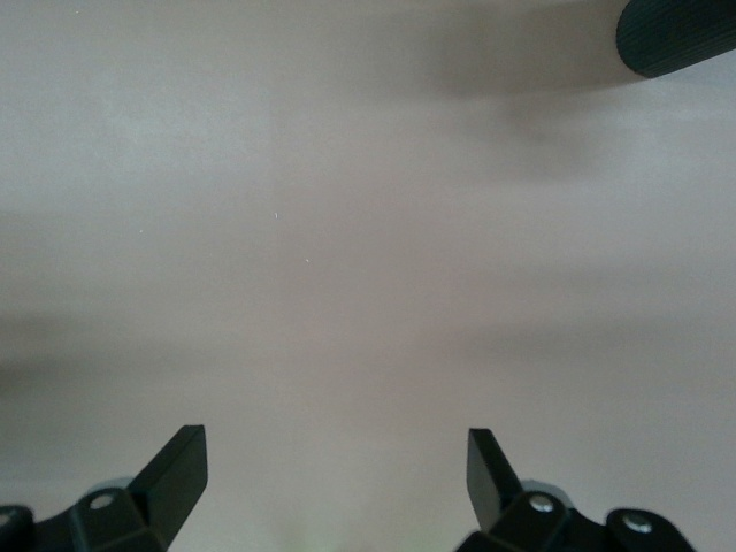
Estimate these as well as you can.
**Depth of point [615, 299] from the viewer? [millimeters] Number only.**
567

**depth of point [582, 147]
[millimeters] Number only.**
530

**What's the depth to point [110, 403]? [millimeters] Number only.**
611

**Check which of point [527, 498] and point [576, 370] is farther from the camera.**
point [576, 370]

